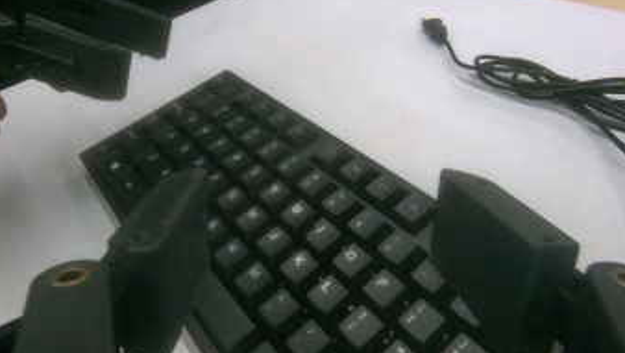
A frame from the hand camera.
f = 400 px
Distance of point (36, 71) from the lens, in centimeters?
15.7 centimeters or so.
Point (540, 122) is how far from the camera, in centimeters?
Its depth is about 26.3 centimeters.
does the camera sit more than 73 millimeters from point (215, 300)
yes
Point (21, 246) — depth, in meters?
Roughly 0.233 meters.
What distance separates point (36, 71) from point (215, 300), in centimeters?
About 12.3 centimeters.
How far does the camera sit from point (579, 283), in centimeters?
Estimated at 7.0 centimeters.
